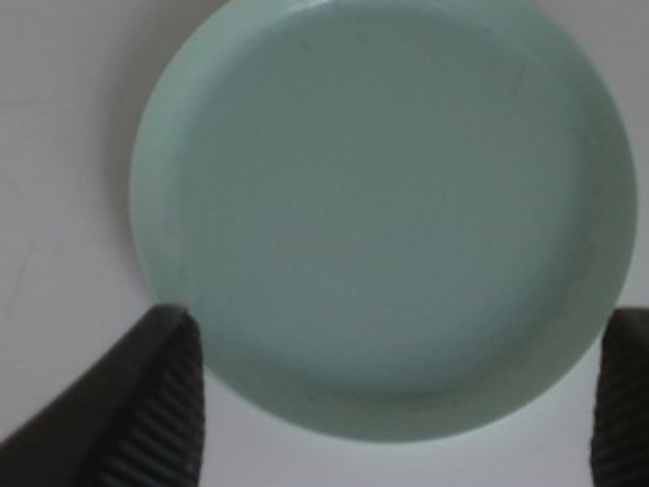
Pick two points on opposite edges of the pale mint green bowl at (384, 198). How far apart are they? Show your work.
Actual span ≈ 18.4 cm
Edge pixels: (131, 198), (634, 198)
Apparent span = 634 - 131 = 503 px
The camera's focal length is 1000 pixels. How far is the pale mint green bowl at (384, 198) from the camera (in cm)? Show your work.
Depth = focal length * actual span / apparent span = 1000 * 18.4 / 503 = 36.6 cm
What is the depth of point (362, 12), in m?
0.40
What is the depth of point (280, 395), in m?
0.34
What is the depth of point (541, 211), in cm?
37.4
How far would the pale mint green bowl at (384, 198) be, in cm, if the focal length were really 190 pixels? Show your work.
Depth = focal length * actual span / apparent span = 190 * 18.4 / 503 = 7.0 cm
